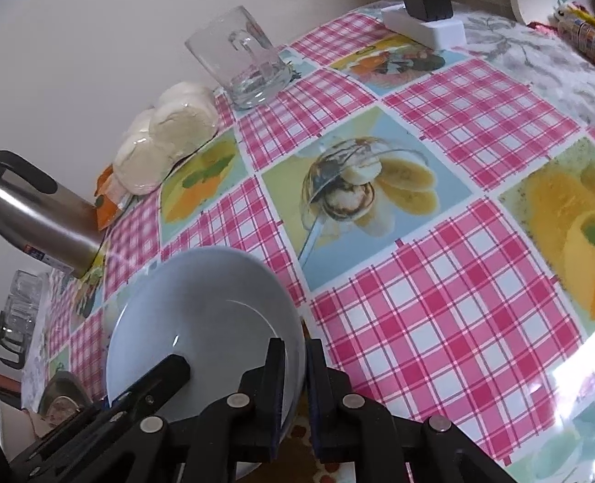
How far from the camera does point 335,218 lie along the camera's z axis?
17.7 centimetres

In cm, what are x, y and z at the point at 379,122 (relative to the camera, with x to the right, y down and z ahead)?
(6.3, -9.4, 19.9)

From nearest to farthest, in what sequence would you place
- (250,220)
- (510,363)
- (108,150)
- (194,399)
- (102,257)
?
1. (510,363)
2. (194,399)
3. (250,220)
4. (102,257)
5. (108,150)

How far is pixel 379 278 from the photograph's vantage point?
145 millimetres

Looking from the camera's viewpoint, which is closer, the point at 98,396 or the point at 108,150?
the point at 98,396

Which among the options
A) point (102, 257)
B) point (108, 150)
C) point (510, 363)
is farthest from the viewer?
point (108, 150)

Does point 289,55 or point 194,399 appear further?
point 289,55

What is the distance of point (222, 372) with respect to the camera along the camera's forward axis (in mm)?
140

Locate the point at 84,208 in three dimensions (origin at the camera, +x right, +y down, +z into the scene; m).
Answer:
(-0.336, -0.064, 0.354)

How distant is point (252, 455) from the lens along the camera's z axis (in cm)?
6.0

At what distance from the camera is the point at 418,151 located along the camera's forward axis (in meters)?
0.171

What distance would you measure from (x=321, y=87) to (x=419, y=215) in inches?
7.37

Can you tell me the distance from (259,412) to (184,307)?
101 mm

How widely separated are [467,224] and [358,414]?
0.384ft

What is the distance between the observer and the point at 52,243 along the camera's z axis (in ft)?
0.994

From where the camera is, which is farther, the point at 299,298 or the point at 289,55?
the point at 289,55

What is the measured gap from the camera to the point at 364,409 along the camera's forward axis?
0.070 meters

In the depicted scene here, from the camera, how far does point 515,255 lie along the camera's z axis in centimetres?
11.4

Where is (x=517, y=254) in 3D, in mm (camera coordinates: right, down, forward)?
(114, 3, 113)

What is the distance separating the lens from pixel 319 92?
0.256m

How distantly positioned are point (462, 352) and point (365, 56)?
0.982 feet

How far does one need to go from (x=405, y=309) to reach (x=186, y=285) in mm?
120

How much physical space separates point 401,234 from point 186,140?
0.269m
